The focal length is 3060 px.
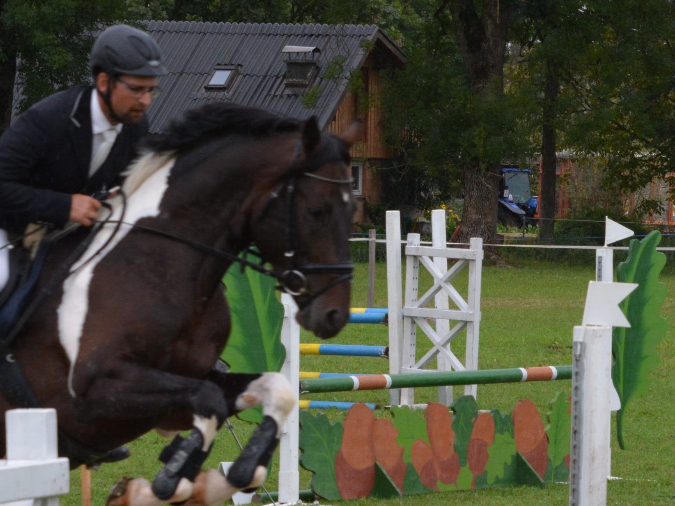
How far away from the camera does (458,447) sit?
695 inches

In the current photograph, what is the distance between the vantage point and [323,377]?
1626 cm

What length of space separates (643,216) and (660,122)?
14.0 metres

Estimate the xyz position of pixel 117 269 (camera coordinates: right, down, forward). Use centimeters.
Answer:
(-61, 5, 851)

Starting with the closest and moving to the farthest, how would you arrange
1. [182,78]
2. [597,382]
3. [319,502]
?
1. [597,382]
2. [319,502]
3. [182,78]

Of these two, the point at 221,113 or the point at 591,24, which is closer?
the point at 221,113

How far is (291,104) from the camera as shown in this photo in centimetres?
6596

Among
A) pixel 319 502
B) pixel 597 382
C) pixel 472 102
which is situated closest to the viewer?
pixel 597 382

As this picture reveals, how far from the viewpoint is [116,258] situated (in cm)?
855

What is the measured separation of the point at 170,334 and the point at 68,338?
29 centimetres

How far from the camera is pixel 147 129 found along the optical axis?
31.0ft

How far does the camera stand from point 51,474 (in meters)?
4.90

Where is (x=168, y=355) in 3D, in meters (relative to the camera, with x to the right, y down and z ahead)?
(-0.47, 0.28, 8.46)

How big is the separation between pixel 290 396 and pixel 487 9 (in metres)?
51.4

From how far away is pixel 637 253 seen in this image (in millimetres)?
18631

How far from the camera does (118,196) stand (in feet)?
29.2

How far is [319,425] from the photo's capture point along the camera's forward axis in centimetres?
1699

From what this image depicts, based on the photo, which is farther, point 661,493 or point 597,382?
point 661,493

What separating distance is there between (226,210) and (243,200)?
80 millimetres

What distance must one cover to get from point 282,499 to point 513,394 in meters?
9.35

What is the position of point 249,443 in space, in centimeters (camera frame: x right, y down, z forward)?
(-24, 52, 829)

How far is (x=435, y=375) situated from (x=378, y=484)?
1.27 meters

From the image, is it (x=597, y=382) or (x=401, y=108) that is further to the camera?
(x=401, y=108)
